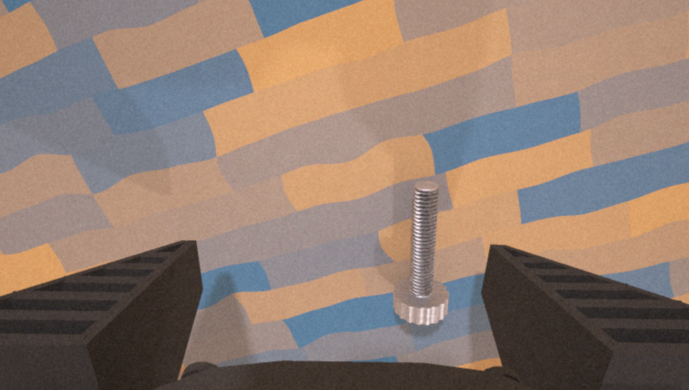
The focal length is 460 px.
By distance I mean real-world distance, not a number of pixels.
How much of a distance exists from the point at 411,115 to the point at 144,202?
0.07m

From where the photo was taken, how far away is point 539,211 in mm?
118

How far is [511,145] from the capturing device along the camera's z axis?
0.11 metres

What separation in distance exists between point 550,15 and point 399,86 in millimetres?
35

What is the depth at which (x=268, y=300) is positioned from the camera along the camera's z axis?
0.13 metres

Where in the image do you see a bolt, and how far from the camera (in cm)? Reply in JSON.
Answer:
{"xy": [421, 290], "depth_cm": 11.7}

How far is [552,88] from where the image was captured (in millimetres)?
105

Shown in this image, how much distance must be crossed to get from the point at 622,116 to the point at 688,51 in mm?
18

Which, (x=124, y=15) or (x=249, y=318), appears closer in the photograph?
(x=124, y=15)

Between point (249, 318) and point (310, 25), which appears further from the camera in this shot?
point (249, 318)

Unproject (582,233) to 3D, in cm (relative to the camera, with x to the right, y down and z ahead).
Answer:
(6.2, 1.0, 12.1)

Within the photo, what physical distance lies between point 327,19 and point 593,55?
5.9cm

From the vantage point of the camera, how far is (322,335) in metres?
0.14

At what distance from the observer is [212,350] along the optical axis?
140 millimetres

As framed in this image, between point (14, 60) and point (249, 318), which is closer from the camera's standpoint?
point (14, 60)

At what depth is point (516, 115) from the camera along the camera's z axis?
108 mm

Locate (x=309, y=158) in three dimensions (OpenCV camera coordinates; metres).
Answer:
(-0.009, -0.009, 0.113)

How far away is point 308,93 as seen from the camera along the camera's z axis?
4.20 inches
